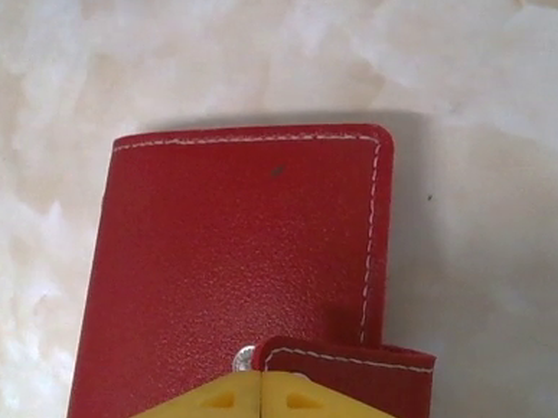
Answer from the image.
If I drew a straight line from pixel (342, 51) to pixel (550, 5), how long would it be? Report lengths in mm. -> 47 mm
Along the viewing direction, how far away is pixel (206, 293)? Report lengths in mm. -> 123 mm
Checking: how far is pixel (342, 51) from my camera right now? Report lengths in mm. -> 141 mm
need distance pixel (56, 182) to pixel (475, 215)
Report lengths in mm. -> 121 mm
